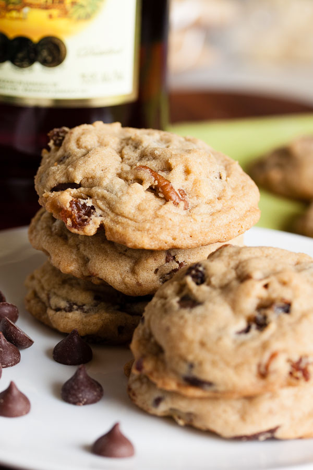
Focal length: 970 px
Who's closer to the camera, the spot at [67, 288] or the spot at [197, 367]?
The spot at [197, 367].
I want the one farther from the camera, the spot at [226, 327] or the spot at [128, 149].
The spot at [128, 149].
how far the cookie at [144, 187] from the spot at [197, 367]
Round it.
0.06 m.
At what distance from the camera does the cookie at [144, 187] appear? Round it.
0.28 m.
